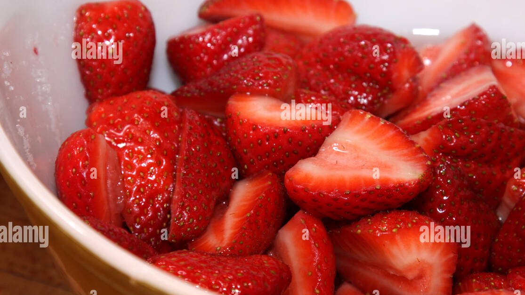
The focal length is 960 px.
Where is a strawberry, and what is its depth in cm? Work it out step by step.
Pixel: (283, 8)
Endpoints: (203, 3), (355, 15)
Span in pixels = sqrt((355 - 203)^2 + (15 - 3)^2) = 152 px
True span: about 4.4 cm
Depth = focal length * true span / span in pixels = 960 * 4.4 / 152 = 27.8 cm
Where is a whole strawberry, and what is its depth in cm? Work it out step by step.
Pixel: (114, 47)
Endpoints: (108, 97), (117, 0)
Span in pixels = sqrt((117 - 108)^2 + (97 - 0)^2) = 97 px
True span: about 2.4 cm
Depth = focal length * true span / span in pixels = 960 * 2.4 / 97 = 23.8 cm
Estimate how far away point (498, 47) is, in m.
0.286
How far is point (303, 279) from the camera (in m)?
0.212
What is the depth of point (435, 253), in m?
0.214
